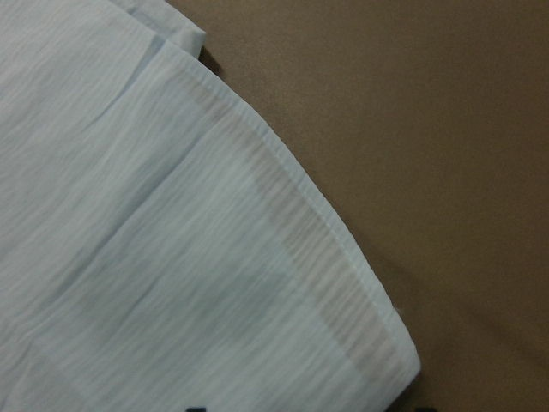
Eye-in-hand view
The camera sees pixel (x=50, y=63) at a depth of 243 mm.
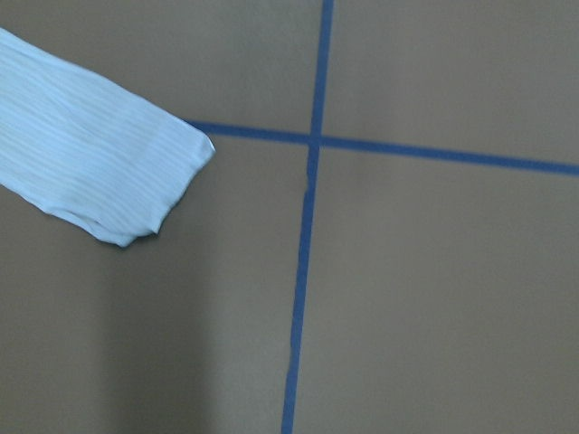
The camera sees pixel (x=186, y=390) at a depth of 364 mm.
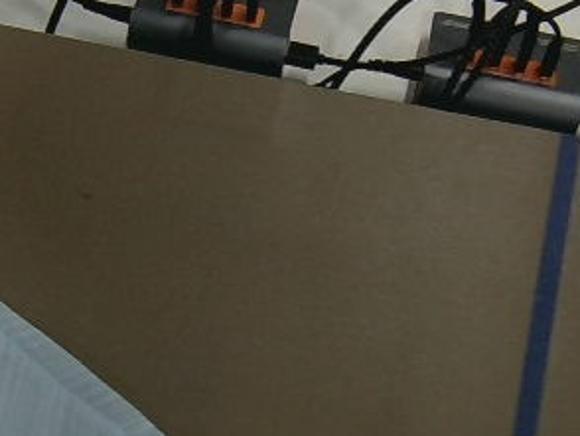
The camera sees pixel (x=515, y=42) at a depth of 559 mm.
